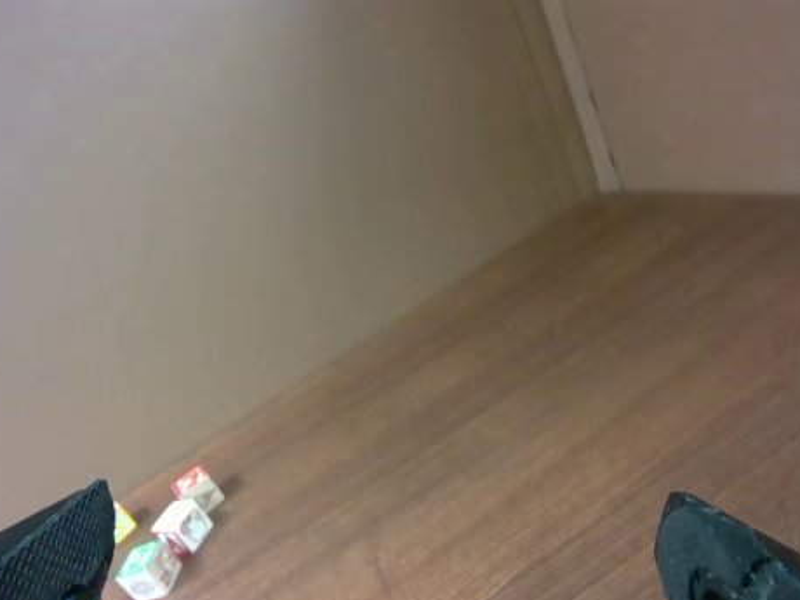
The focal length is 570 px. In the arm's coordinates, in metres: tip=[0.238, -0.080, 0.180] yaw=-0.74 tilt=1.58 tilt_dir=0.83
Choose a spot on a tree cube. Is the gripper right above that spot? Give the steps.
Tree cube: at (150, 571)
Going straight down, the gripper lands: below the picture
Gap right in the picture ≈ -0.278 m
Gap up in the picture ≈ 0.226 m
Picture right, in the arm's axes = (cos(yaw), sin(yaw)) = (cos(-0.74), sin(-0.74)) = (0.738, -0.674)
Picture up, in the arm's axes = (-sin(yaw), cos(yaw)) = (0.674, 0.738)
Move = gap right · picture right + gap up · picture up = -0.278 · (0.738, -0.674) + 0.226 · (0.674, 0.738) = (-0.053, 0.354) m
Target = tip + move = (0.238, -0.080) + (-0.053, 0.354) = (0.185, 0.274) m
Length of the move = √((-0.053)² + 0.354²) = 0.358 m
Lined up (within 0.02 m)? 0.358 ≥ 0.02, so no
